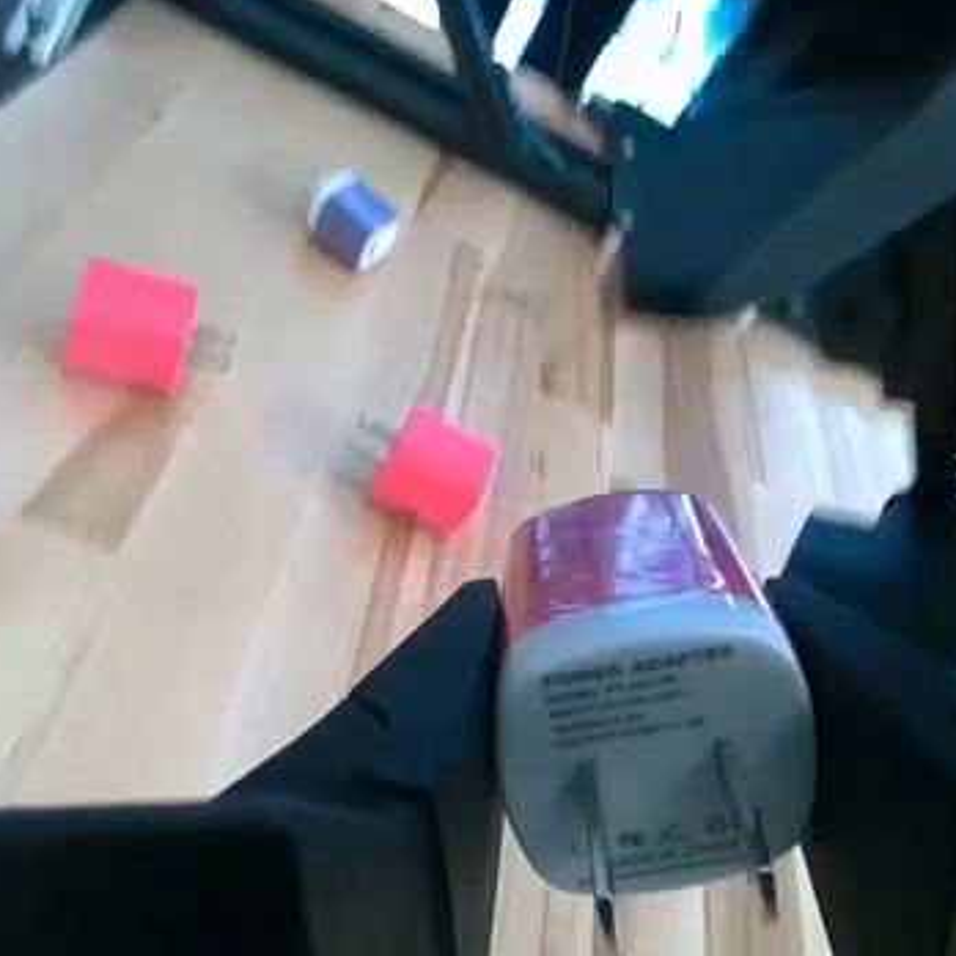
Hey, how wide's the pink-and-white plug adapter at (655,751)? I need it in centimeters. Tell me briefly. The real width of the pink-and-white plug adapter at (655,751) is roughly 2.8 centimeters.
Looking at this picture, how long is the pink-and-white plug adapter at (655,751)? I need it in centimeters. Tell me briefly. Along its longest axis, the pink-and-white plug adapter at (655,751) measures 4.1 centimeters.
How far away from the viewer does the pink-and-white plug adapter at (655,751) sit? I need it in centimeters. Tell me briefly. In camera coordinates, the pink-and-white plug adapter at (655,751) has a depth of 8.2 centimeters.
